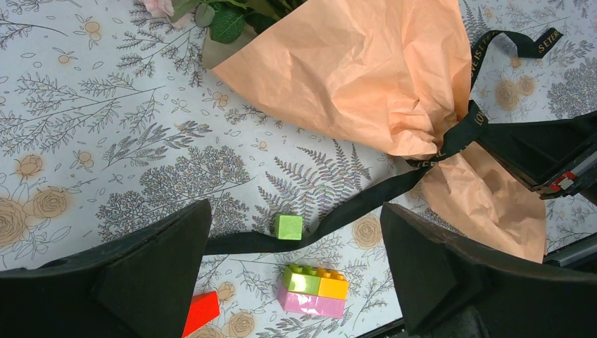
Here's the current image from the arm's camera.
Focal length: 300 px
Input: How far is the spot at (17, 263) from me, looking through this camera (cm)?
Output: 27.2
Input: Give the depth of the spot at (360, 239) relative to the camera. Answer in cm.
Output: 35.8
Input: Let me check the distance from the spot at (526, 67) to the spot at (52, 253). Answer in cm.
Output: 63.4
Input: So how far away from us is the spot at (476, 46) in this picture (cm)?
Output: 41.5
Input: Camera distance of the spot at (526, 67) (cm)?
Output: 44.4
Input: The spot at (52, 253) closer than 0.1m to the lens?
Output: no
